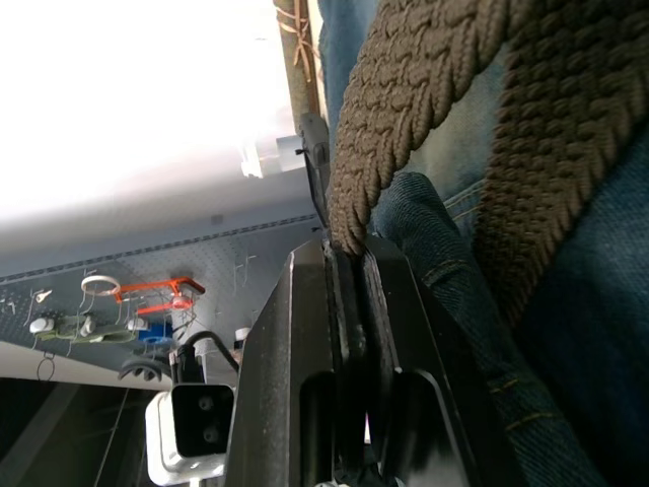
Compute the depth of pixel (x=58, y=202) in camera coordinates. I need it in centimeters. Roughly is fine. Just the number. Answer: 87
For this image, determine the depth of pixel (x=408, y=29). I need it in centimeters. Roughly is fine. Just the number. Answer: 7
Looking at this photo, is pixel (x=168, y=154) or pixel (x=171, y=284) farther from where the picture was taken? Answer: pixel (x=171, y=284)
